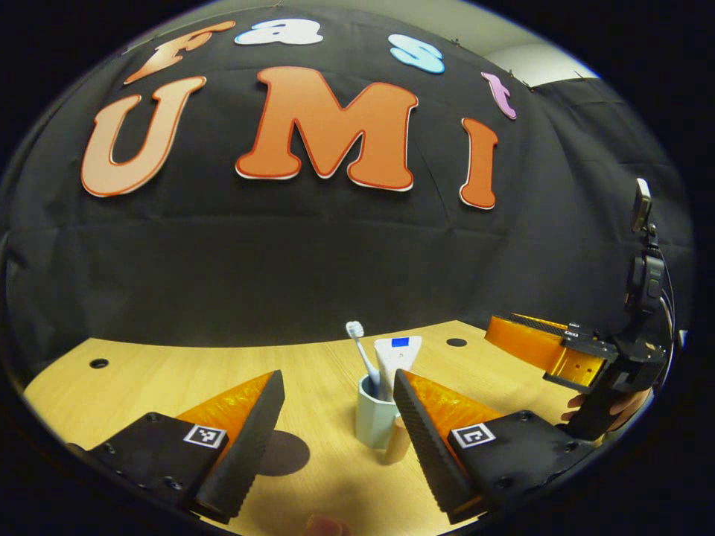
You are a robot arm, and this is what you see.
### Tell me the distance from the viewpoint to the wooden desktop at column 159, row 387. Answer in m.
The wooden desktop at column 159, row 387 sits about 0.276 m away.

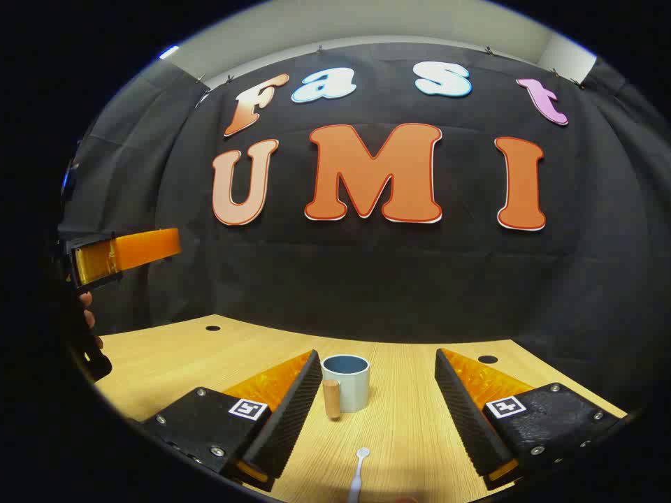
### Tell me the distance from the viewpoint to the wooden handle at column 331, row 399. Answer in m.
The wooden handle at column 331, row 399 sits about 0.235 m away.

